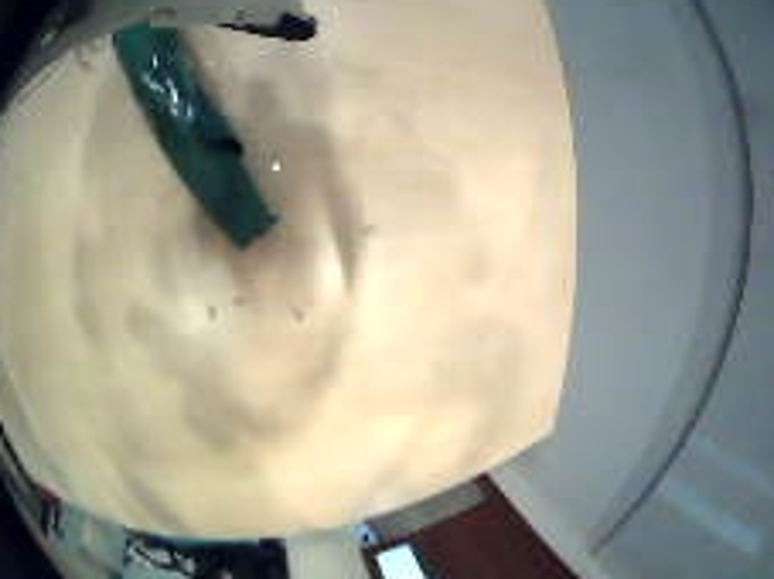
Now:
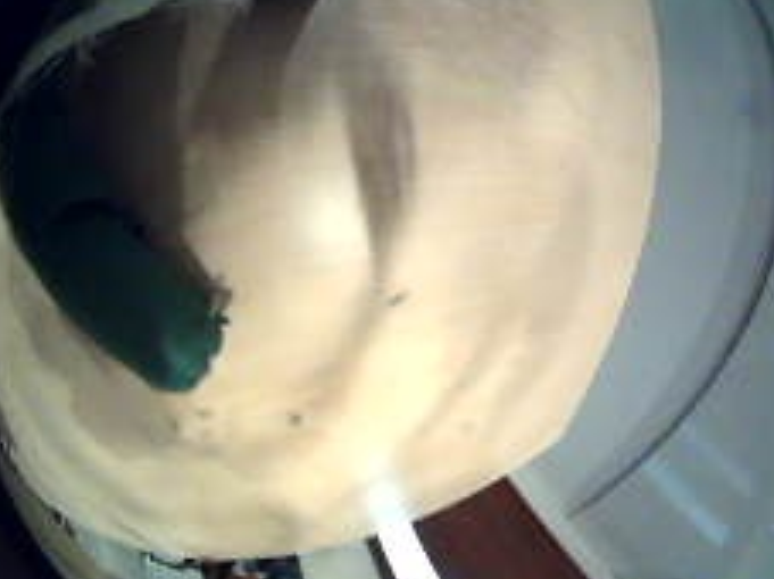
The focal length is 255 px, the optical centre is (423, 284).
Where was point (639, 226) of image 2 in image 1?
[565, 210]
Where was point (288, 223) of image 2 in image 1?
[314, 187]
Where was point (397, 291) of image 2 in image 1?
[367, 223]
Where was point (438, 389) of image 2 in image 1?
[402, 315]
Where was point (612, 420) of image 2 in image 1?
[621, 441]
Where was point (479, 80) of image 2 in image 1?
[409, 120]
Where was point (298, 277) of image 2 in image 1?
[316, 215]
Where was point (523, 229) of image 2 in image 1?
[447, 201]
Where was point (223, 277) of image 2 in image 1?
[277, 211]
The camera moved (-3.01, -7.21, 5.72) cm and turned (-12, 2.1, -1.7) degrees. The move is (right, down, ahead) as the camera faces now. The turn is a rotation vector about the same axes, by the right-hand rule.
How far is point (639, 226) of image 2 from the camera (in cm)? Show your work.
Match in image 1: (565, 210)
Lens distortion: too large to triangulate
Depth ≈ 15.8 cm
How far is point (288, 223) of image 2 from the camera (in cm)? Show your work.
Match in image 1: (314, 187)
Lens distortion: too large to triangulate
Depth ≈ 6.8 cm
